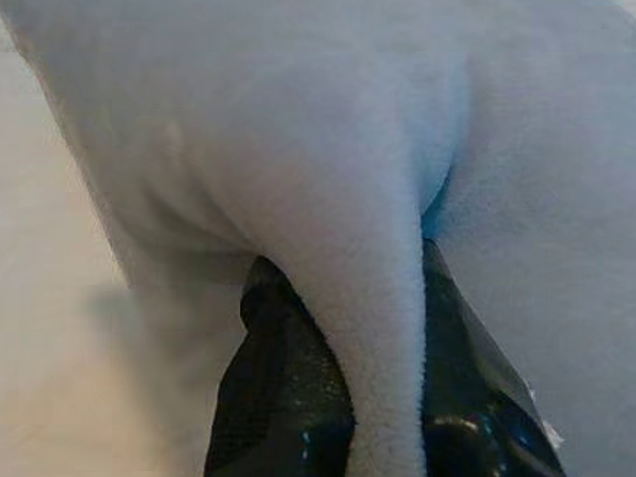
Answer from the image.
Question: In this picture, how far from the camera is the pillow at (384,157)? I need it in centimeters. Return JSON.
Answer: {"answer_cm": 7.4}

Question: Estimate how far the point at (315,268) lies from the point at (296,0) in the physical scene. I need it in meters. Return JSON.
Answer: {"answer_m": 0.067}

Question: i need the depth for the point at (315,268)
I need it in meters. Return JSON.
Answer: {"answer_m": 0.068}

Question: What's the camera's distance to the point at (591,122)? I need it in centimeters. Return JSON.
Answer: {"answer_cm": 11.7}

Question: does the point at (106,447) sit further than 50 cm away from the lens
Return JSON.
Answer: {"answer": false}

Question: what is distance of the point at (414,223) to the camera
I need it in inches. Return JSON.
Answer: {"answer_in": 2.8}

